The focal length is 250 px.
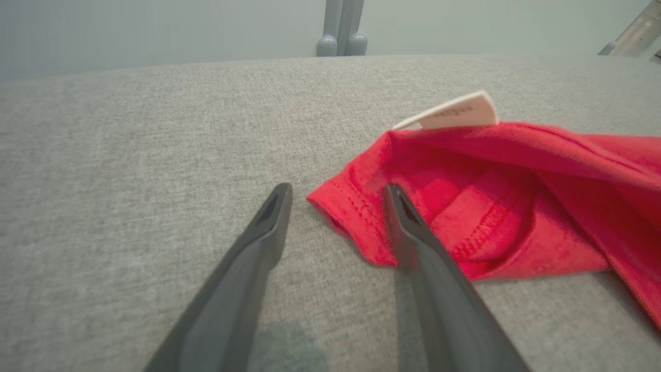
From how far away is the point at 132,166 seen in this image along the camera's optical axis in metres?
0.095

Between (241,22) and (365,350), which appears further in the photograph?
(241,22)

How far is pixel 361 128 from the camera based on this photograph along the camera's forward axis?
0.126m

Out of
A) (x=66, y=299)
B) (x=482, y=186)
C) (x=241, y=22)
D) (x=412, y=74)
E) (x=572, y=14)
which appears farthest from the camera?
(x=572, y=14)

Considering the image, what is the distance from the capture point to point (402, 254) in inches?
3.17

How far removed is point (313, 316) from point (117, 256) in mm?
63

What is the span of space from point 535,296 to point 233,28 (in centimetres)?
46.3

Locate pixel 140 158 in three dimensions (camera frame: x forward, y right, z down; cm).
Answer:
(9.8, -7.7, -0.7)

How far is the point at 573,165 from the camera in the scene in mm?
71

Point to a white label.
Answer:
[454,111]

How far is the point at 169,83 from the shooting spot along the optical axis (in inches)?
5.31

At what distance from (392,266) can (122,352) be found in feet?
0.261

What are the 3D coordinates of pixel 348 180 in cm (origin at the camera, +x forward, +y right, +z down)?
(9.4, 0.6, 0.1)

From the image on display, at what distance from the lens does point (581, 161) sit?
69mm

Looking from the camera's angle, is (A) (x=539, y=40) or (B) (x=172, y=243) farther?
(A) (x=539, y=40)

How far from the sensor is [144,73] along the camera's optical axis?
14.0cm

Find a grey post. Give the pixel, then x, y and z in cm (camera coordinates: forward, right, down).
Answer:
(341, 31), at (45.6, 1.8, -26.6)

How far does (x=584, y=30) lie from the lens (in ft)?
2.208

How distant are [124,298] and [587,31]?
3.629 ft
